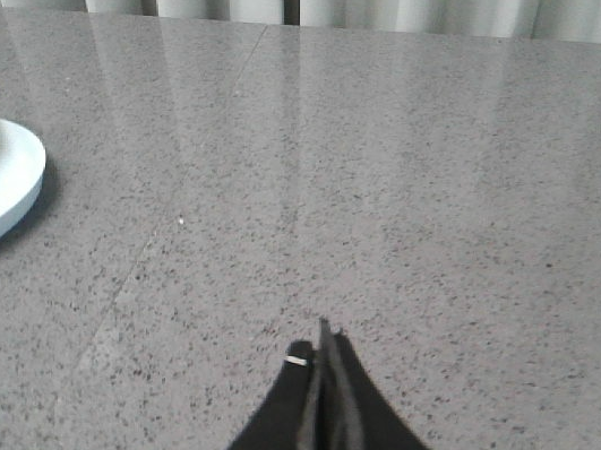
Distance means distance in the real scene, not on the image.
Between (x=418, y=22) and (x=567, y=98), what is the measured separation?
0.228 m

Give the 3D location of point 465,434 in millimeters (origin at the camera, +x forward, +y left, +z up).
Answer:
(235, -70, -89)

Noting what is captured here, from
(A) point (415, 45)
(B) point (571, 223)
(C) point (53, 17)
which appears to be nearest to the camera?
(B) point (571, 223)

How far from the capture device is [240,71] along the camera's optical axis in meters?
0.556

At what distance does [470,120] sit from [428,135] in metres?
0.049

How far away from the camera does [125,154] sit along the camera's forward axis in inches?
16.53

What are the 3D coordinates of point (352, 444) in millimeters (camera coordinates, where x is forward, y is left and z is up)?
(74, -7, -29)

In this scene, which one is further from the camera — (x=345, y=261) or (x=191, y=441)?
(x=345, y=261)

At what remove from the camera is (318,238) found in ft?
1.119

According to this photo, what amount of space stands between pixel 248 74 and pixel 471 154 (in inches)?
9.41

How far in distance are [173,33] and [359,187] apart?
36.7 centimetres

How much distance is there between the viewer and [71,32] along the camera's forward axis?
63.4 cm

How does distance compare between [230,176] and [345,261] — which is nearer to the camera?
[345,261]

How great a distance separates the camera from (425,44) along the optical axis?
0.627 m

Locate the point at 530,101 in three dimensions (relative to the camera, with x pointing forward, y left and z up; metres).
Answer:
(0.510, -0.210, 0.113)

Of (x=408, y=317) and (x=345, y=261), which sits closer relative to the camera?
(x=408, y=317)

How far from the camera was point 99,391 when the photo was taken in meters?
0.250

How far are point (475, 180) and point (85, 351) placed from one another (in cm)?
27.8

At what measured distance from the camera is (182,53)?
1.935ft

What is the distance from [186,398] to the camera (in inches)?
9.77

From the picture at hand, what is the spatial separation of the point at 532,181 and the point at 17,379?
1.120 feet

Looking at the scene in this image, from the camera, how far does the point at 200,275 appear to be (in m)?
0.313

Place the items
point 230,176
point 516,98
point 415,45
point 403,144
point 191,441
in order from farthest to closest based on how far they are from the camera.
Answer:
1. point 415,45
2. point 516,98
3. point 403,144
4. point 230,176
5. point 191,441
